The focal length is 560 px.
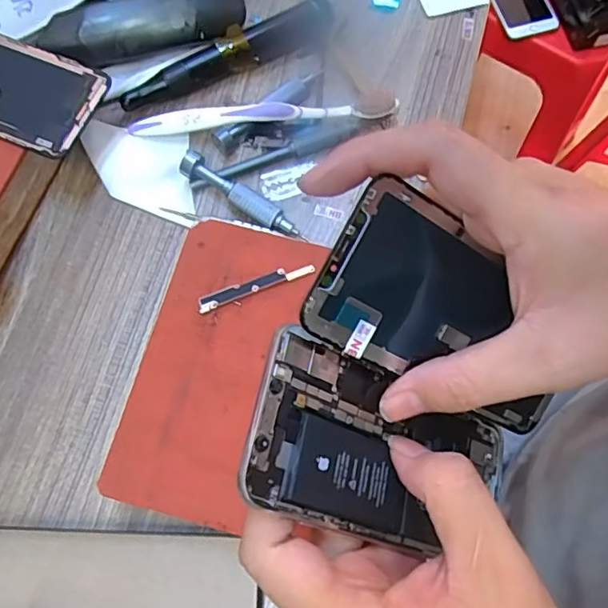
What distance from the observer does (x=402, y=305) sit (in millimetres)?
399

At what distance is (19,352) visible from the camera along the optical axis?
13.74 inches

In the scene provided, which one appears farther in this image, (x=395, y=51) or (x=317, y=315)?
(x=395, y=51)

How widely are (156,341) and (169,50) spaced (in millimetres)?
220

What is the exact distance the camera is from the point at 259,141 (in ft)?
1.287

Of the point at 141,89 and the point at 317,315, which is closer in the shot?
the point at 317,315

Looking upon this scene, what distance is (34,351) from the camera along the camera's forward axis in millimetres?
350

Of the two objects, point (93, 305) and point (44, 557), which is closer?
point (44, 557)

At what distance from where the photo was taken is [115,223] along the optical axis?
37.6 centimetres

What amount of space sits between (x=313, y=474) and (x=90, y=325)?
20.5 cm

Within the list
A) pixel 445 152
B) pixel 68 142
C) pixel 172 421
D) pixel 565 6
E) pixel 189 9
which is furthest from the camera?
pixel 565 6

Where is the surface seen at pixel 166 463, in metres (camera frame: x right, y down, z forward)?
(-0.071, 0.082, 0.291)

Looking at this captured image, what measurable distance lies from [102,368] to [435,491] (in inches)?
8.79

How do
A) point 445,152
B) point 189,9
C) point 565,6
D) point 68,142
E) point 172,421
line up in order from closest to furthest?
point 445,152, point 172,421, point 68,142, point 189,9, point 565,6

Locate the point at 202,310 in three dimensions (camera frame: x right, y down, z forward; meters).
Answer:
(-0.056, 0.004, 0.314)

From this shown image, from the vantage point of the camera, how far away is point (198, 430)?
0.297 m

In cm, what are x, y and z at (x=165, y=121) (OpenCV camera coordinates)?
(-9.5, -12.5, 38.4)

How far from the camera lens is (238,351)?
309 millimetres

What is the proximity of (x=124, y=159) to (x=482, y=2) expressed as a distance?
0.289m

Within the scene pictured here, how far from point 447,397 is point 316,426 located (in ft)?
0.172

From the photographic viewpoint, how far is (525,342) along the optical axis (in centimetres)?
20.8

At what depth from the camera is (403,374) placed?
23.3 cm

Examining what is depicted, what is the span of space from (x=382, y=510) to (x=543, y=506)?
18.7cm
